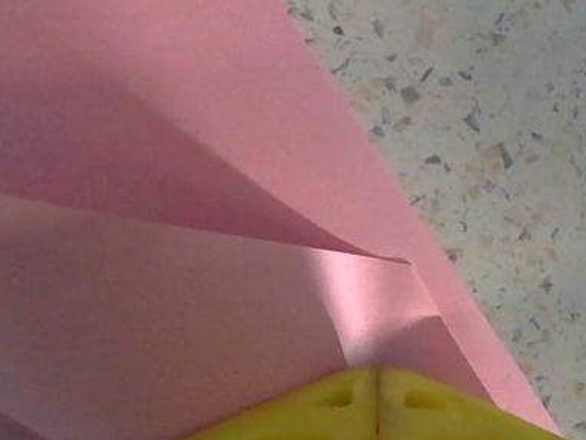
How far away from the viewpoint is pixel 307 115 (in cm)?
9.3

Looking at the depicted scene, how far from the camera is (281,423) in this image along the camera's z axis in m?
0.076

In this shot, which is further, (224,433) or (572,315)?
(572,315)

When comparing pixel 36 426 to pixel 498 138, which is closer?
pixel 36 426

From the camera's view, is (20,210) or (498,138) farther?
(498,138)

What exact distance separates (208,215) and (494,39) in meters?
0.059

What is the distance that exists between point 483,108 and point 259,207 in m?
0.044

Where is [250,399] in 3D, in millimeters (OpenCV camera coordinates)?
(-6, 26, 90)

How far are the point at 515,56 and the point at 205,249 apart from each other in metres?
0.064

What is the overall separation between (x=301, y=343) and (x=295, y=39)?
0.153ft

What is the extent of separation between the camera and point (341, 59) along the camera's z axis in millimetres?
95

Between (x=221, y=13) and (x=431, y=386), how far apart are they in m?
0.062

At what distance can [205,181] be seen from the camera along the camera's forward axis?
0.290 ft

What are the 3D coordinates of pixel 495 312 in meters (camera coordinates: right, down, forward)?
(0.036, 0.016, 0.103)

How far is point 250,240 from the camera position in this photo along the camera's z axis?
9.0cm

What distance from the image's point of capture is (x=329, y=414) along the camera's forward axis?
0.077 m

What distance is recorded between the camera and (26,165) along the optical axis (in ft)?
0.269

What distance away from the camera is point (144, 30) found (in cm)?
8.6

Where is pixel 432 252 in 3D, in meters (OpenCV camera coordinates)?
(0.023, 0.005, 0.099)

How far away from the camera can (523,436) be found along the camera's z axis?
0.227 ft

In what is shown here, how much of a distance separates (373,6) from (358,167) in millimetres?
27
